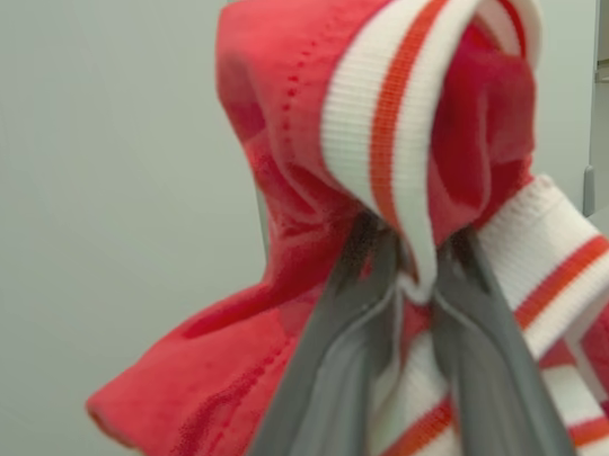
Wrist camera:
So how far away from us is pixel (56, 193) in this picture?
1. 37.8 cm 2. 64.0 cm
2. 64.0 cm
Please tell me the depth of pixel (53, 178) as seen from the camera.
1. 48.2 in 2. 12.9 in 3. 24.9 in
3. 24.9 in
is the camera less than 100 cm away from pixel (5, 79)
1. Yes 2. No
1. Yes
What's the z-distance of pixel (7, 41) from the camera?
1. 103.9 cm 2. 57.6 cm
2. 57.6 cm
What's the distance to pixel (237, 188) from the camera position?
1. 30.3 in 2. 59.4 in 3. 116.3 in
1. 30.3 in
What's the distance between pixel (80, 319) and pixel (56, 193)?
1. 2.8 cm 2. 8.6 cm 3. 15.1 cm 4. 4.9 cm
3. 15.1 cm
